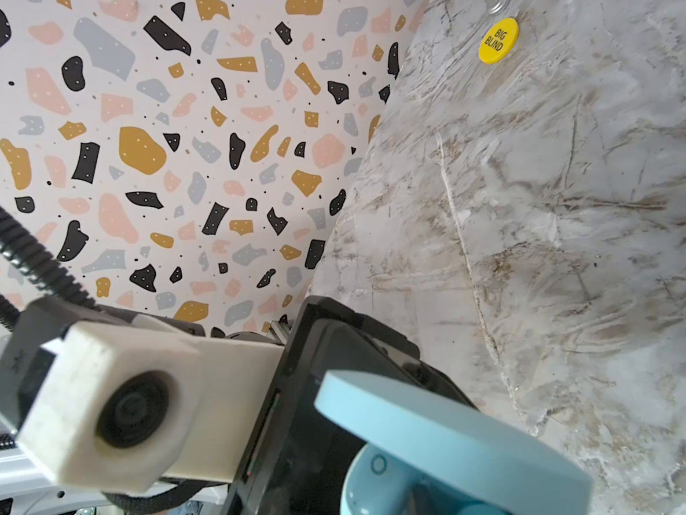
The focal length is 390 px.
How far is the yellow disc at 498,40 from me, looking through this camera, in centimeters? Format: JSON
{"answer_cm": 48.3}
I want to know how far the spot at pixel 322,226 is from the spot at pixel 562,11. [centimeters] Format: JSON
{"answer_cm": 45.9}
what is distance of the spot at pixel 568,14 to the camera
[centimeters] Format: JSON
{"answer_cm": 42.1}
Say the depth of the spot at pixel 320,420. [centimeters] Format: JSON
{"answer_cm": 13.9}
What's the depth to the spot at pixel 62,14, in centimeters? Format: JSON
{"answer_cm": 50.2}
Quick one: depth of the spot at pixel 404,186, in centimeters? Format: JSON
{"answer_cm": 55.3}
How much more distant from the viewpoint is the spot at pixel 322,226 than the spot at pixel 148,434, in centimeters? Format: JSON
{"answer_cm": 64.6}
